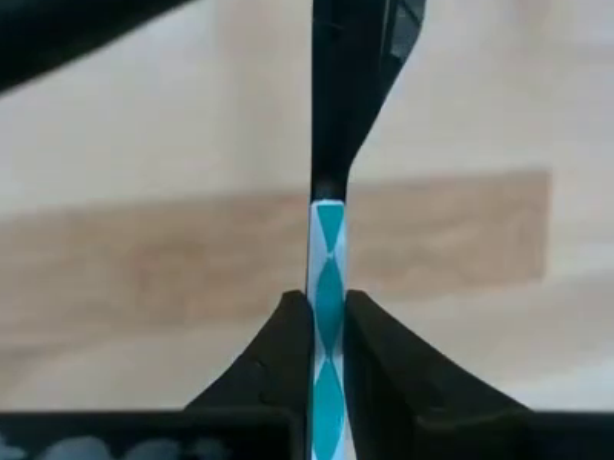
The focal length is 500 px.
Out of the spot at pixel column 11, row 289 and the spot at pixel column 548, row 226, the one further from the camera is the spot at pixel column 548, row 226.
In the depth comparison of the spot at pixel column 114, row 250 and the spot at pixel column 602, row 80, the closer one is the spot at pixel column 114, row 250.
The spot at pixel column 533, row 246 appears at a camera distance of 214 millimetres.
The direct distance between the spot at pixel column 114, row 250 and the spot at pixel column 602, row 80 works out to 202 millimetres.
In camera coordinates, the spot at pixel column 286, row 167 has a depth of 179 millimetres.
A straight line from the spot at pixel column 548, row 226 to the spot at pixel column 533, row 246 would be 11 millimetres long.
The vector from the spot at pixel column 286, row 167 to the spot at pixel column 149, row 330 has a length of 77 millimetres.
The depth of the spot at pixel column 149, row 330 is 178 millimetres.
